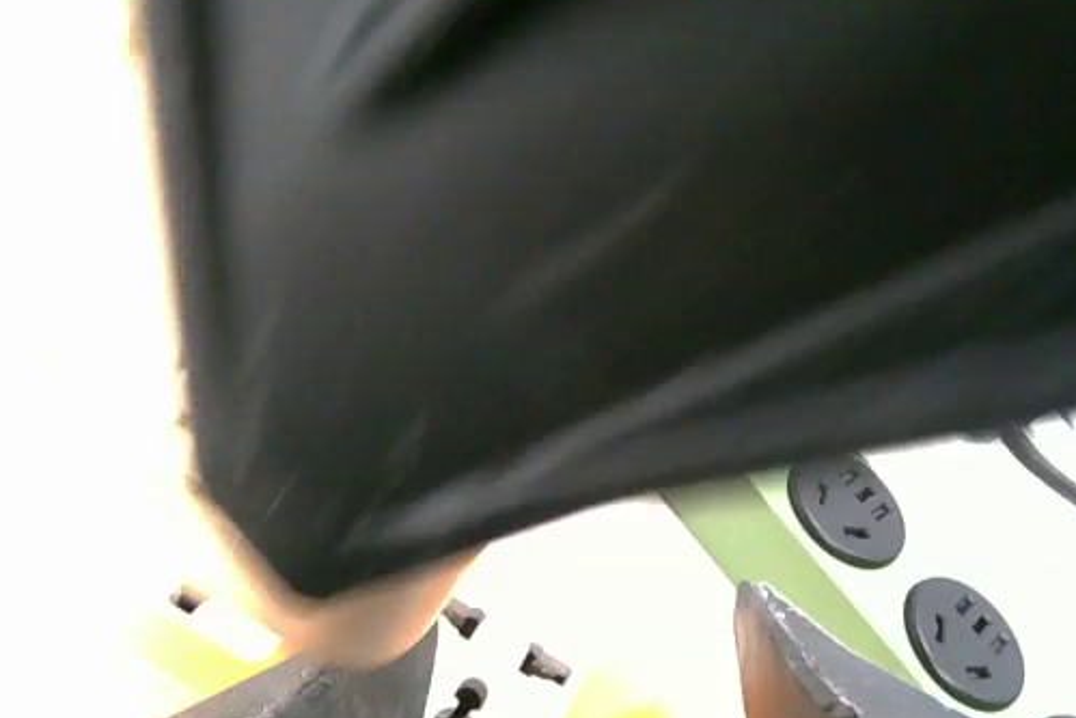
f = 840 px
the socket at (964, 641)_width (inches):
1.4
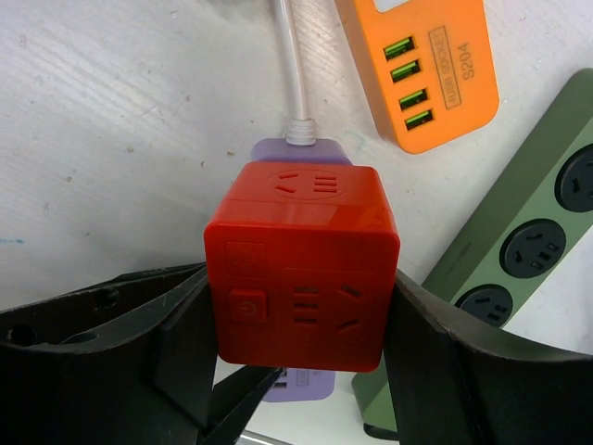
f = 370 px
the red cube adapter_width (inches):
2.3
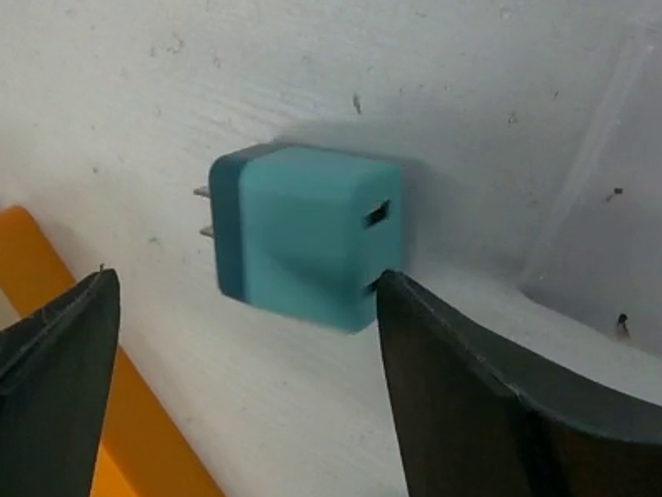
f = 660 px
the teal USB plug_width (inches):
2.0
